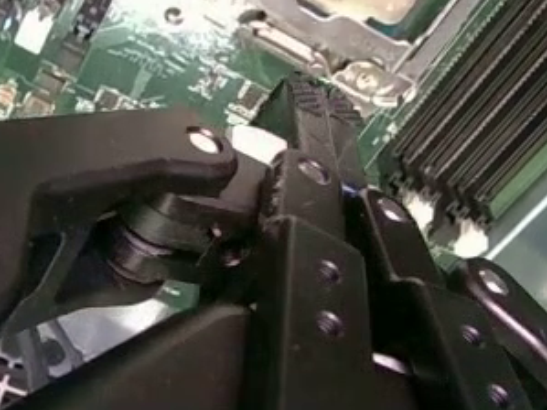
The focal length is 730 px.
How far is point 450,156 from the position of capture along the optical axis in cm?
21.3

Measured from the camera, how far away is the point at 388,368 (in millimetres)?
95

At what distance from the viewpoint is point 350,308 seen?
89 millimetres

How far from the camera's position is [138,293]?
0.109 meters

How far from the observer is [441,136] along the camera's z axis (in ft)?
0.685

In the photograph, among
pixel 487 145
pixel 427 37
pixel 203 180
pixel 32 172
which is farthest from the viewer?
pixel 487 145

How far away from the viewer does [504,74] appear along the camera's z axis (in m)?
0.197

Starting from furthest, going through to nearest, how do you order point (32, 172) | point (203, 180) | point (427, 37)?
point (427, 37)
point (203, 180)
point (32, 172)

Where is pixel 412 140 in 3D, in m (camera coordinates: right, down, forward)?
(0.040, -0.019, 0.209)

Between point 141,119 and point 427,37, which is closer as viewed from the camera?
point 141,119

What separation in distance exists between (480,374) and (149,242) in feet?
0.161

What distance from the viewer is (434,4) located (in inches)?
7.12

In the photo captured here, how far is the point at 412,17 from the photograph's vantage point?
7.18 inches

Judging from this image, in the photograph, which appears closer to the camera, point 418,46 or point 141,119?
point 141,119

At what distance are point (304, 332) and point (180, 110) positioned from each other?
5.2 cm

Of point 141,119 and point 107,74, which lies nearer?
point 141,119

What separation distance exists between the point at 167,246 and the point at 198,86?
0.101 meters

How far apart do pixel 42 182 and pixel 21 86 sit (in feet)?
0.419

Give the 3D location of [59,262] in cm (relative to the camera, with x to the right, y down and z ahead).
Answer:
(-2.8, 0.8, 9.6)

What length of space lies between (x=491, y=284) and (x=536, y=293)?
9.6cm

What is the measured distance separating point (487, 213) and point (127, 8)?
11.9cm

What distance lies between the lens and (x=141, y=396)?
0.070 metres

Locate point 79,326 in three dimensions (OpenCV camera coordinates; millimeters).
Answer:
(-74, 46, 277)
